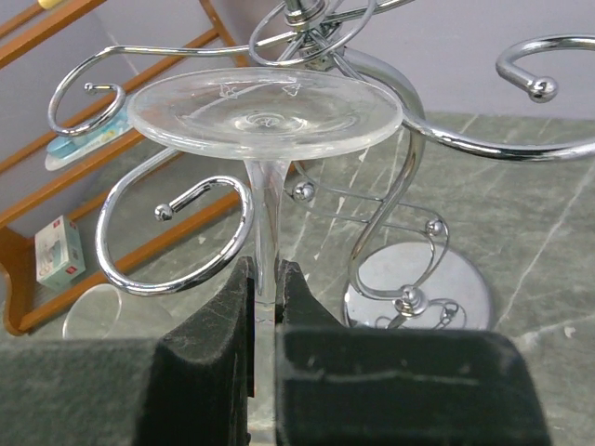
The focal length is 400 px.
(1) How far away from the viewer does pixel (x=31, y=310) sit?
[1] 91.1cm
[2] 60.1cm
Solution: [2]
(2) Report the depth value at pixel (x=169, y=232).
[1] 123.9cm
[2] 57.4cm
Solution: [2]
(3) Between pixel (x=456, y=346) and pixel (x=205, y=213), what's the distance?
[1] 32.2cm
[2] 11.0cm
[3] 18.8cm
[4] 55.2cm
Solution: [4]
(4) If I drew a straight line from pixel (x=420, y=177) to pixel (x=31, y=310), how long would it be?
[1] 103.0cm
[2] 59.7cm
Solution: [2]
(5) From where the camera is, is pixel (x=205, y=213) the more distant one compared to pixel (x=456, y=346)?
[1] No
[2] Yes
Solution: [2]
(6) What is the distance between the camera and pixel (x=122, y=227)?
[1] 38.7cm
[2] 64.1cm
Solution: [2]
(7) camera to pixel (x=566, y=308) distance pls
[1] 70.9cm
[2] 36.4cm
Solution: [2]
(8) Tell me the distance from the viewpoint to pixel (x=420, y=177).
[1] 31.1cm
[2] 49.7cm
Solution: [2]
